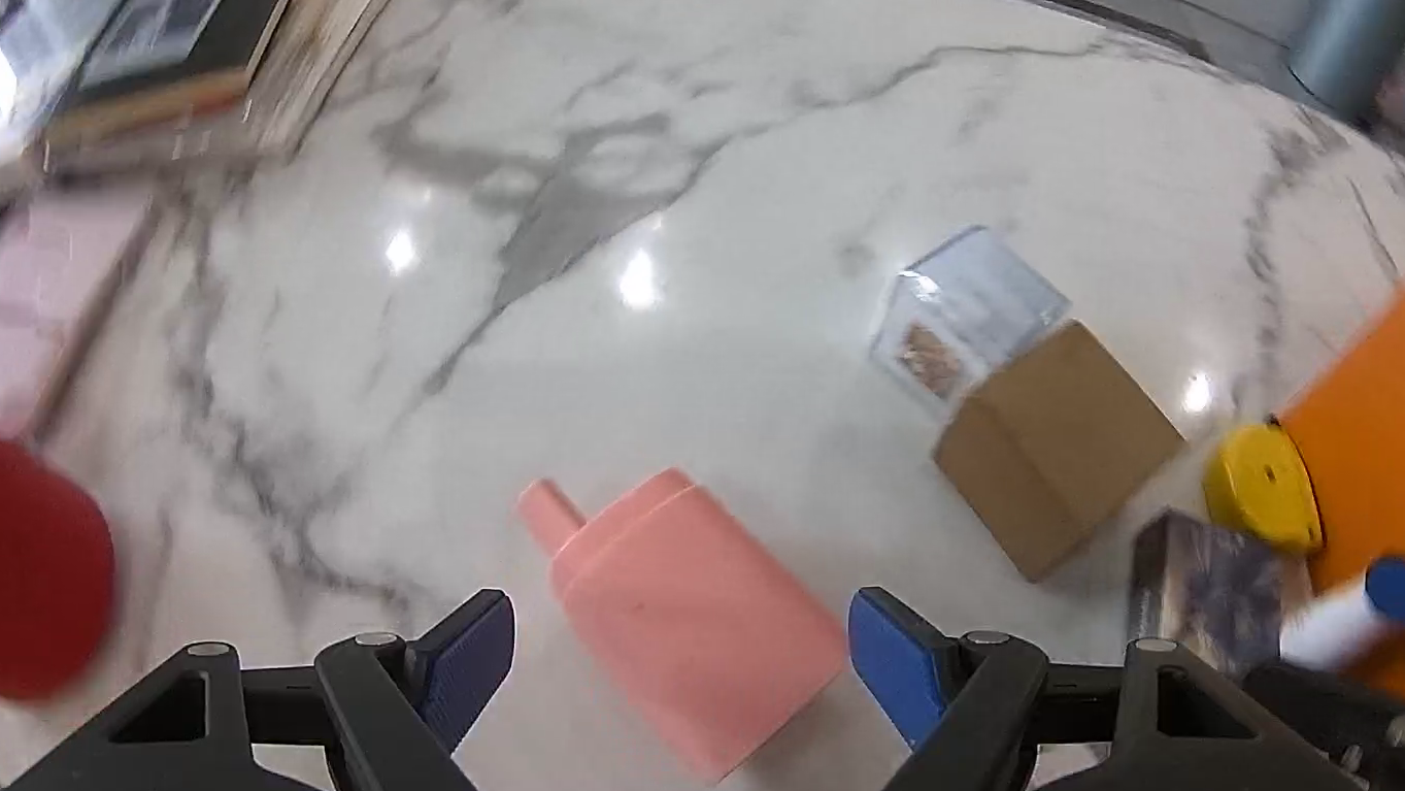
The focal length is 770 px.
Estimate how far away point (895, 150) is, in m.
0.338
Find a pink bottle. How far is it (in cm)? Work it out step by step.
Position in the image: (678, 620)
Edge pixels: (599, 512), (788, 721)
Span in the image = √((788 − 599)² + (721 − 512)²) = 282 px
Real span ≈ 6.8 cm
Distance from the camera = focal length × real span / span in the image = 770 × 6.8 / 282 = 18.6 cm
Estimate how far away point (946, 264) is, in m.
0.244
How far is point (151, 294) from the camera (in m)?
0.296
